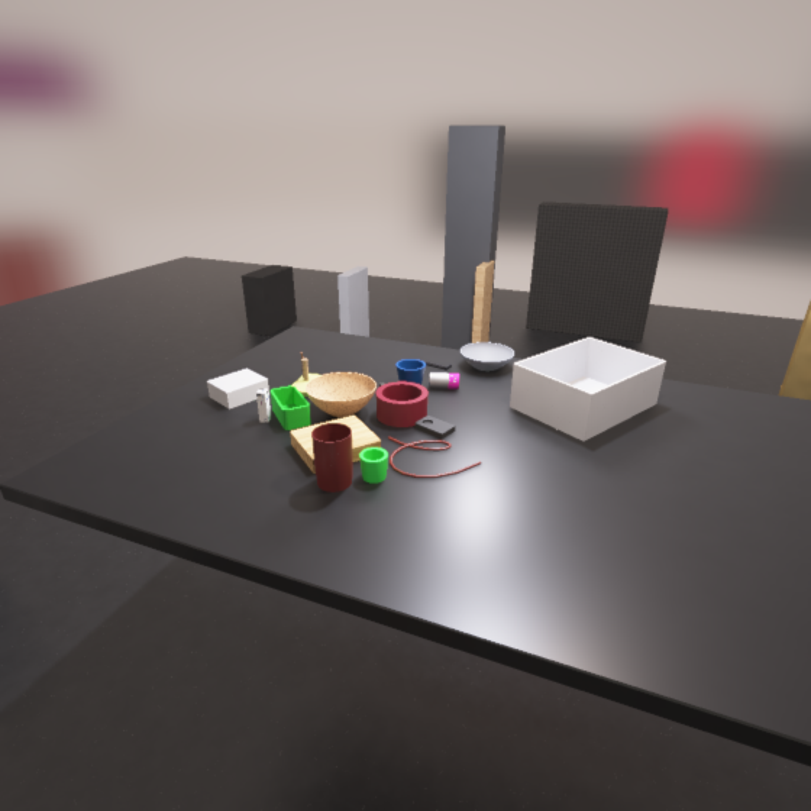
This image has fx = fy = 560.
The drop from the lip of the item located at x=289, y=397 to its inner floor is 1.5 inches.
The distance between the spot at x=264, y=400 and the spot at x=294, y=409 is 2.5 inches.
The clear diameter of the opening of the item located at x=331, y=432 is 2.3 inches.
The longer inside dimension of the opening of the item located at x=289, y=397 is 3.6 inches.
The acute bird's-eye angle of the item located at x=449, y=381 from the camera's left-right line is 5°.
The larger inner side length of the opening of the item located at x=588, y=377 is 9.2 inches.
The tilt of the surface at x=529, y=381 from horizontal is 90°.
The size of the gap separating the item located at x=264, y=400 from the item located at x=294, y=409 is 0.4 inches.
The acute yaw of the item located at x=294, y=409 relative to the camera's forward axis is 27°.
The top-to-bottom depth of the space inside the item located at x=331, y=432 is 3.4 inches.
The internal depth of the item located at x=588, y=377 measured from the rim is 3.5 inches.
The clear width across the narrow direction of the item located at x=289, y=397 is 1.7 inches.
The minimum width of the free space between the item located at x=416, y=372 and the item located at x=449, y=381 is 0.5 inches.
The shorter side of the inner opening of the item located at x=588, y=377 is 6.6 inches.
